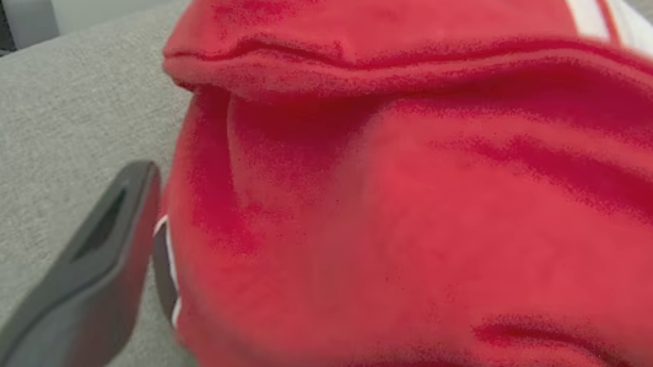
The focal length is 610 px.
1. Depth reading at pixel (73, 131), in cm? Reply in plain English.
The camera is 22.0 centimetres from pixel (73, 131).
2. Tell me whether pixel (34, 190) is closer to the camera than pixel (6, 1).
yes
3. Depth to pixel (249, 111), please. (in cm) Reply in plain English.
Close to 10.0 centimetres.
